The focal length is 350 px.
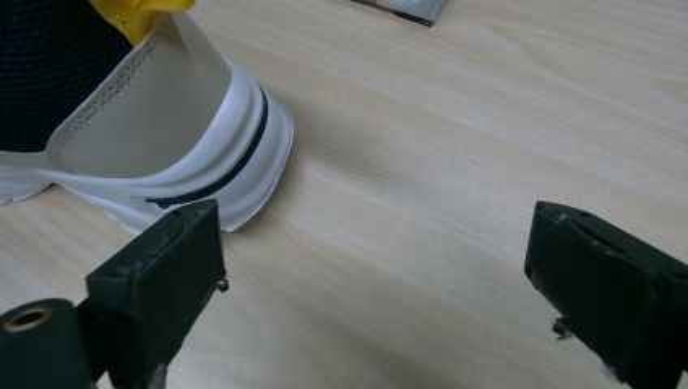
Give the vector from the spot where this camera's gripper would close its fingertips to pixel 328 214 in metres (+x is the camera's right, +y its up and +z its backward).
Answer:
(-0.015, -0.002, -0.042)

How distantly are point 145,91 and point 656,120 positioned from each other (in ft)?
0.706

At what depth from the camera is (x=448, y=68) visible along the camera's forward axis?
18.5 centimetres

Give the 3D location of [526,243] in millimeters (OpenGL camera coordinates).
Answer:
(75, -21, -145)

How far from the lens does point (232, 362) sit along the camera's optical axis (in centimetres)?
13.1

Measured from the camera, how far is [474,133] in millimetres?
168

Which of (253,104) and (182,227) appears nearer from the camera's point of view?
(182,227)

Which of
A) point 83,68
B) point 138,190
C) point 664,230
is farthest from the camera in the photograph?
point 664,230

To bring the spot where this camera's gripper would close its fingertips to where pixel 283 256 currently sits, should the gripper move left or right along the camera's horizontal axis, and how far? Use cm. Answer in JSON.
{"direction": "left", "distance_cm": 3.4}

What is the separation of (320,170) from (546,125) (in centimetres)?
11.0

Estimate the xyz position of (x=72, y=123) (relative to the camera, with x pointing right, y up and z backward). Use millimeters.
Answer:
(-75, 19, -97)

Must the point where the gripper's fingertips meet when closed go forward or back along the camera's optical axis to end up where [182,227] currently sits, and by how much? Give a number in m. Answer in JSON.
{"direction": "back", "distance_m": 0.037}

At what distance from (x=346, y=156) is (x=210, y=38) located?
0.113 meters

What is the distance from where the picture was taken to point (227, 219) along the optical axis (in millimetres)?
138

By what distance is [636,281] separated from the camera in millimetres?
61

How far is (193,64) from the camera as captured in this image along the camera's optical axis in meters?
0.110

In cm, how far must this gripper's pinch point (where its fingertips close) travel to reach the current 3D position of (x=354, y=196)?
4.5

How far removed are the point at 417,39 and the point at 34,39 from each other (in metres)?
0.167

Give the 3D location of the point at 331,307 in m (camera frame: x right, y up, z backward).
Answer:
(-0.005, -0.044, -0.138)

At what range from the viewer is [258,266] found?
0.146m

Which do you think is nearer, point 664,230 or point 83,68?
point 83,68

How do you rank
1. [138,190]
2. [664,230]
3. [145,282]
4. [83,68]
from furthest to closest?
1. [664,230]
2. [138,190]
3. [83,68]
4. [145,282]

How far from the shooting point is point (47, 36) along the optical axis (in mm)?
81

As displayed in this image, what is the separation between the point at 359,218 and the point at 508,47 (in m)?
0.127

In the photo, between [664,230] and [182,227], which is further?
[664,230]

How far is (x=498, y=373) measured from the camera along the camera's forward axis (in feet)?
0.412
